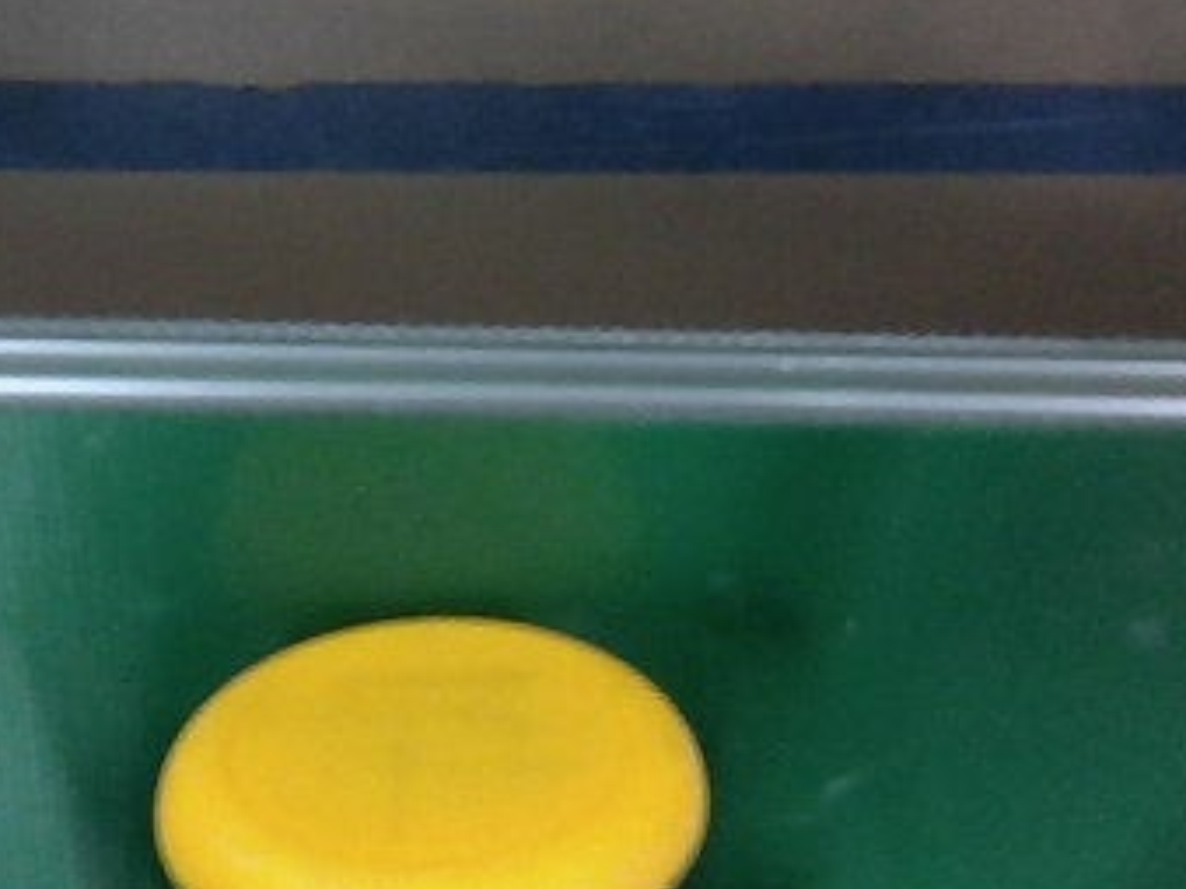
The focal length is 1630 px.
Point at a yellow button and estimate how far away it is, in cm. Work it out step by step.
Location: (439, 799)
Edges: (159, 803), (704, 803)
Apparent size = 704 - 159 = 545 px
Real size ≈ 4.3 cm
Depth = focal length * real size / apparent size = 1630 * 4.3 / 545 = 12.9 cm
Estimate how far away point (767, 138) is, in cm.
18.7
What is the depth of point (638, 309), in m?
0.195
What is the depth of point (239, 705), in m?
0.132
